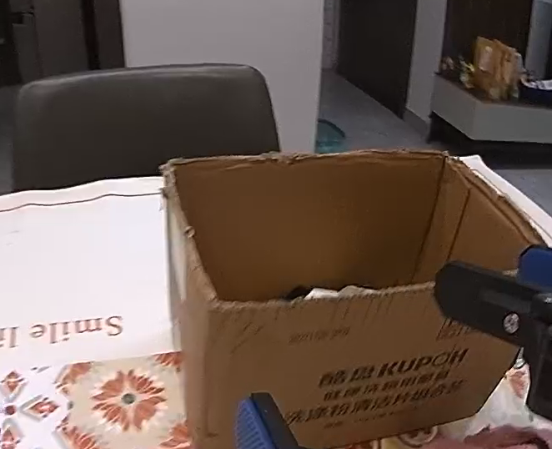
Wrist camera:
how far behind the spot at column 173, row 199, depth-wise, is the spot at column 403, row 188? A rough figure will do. 106 mm
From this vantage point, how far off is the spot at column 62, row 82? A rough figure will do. 650 mm
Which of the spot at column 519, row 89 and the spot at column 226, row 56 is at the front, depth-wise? the spot at column 226, row 56
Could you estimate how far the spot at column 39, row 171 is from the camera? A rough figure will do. 644 mm
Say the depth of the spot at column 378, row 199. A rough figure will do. 410 mm
